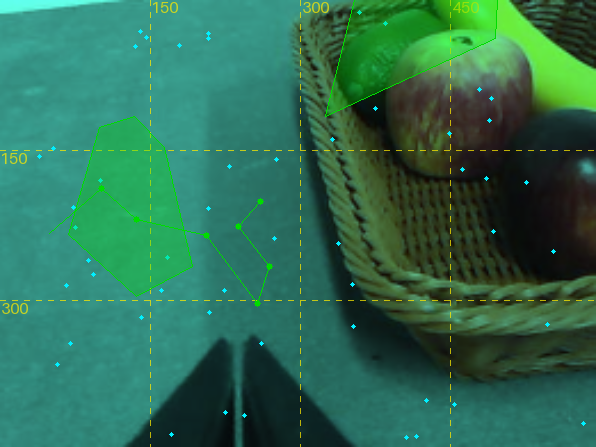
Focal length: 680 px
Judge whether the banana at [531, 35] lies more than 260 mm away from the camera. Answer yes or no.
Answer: Yes
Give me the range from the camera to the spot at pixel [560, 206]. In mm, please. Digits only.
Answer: 266
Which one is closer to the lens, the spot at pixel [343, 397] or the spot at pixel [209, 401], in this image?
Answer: spot at pixel [209, 401]
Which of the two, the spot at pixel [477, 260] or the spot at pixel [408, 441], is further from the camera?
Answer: spot at pixel [477, 260]
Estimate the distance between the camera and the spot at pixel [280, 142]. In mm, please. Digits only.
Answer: 427
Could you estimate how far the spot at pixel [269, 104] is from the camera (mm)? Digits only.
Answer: 473
